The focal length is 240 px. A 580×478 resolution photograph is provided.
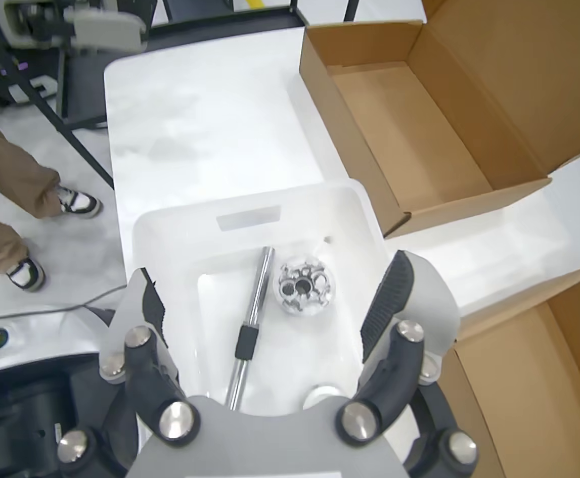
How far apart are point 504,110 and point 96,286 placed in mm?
1214

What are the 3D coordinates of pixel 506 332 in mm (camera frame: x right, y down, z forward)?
(251, 109, 272)

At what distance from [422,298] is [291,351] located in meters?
0.20

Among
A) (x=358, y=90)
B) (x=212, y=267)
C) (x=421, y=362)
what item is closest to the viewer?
(x=421, y=362)

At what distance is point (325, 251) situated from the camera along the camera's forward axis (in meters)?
0.29

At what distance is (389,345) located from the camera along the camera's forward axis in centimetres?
7.5

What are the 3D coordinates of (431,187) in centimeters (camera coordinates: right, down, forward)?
(19.5, -6.9, 33.7)

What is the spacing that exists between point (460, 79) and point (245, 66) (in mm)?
331

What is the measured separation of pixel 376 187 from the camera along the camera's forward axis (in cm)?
27.0

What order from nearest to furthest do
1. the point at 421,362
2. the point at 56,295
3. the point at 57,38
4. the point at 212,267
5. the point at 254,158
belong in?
1. the point at 421,362
2. the point at 57,38
3. the point at 212,267
4. the point at 254,158
5. the point at 56,295

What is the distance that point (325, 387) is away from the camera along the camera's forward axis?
0.24 meters

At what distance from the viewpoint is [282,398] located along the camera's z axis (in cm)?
23.7

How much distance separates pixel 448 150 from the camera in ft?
1.19

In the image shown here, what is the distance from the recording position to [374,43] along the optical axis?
1.248 feet

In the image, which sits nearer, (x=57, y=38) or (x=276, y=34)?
(x=57, y=38)

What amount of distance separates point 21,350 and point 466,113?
0.90m

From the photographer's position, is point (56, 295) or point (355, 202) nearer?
point (355, 202)

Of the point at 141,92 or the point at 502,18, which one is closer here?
the point at 502,18

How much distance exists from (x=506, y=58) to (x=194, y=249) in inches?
17.53

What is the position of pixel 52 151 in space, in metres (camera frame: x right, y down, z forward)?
(-1.144, -0.421, 1.054)

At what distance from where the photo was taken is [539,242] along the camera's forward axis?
32.8 cm

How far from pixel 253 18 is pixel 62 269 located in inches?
46.33

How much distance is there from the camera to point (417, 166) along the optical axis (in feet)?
1.14
